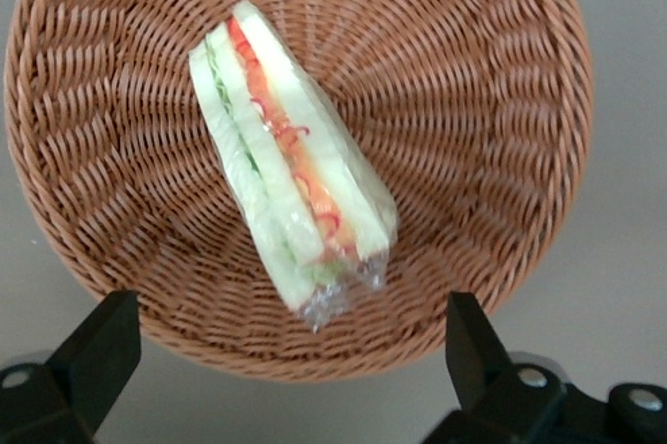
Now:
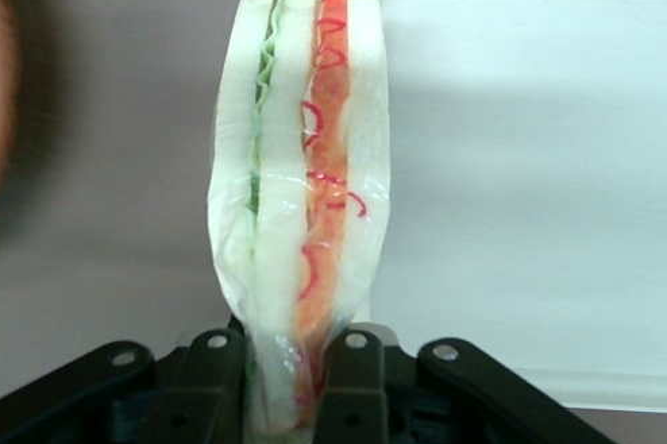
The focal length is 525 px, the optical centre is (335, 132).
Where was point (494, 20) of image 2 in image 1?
out of view
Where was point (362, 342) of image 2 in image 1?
on the gripper
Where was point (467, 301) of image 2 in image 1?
out of view
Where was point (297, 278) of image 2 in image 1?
moved
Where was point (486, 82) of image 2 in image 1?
out of view
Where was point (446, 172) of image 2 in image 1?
out of view
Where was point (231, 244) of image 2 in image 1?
moved
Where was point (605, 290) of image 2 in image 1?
out of view
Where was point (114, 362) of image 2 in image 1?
on the gripper
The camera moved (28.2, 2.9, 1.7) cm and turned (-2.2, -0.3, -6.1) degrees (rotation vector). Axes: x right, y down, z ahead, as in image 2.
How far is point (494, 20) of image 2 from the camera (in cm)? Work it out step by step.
Same point in image 1: out of view, so can't triangulate
Estimated depth ~ 28.4 cm
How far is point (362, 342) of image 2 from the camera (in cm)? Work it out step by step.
Same point in image 1: it moves with the camera, so can't triangulate
Estimated depth ~ 11.6 cm
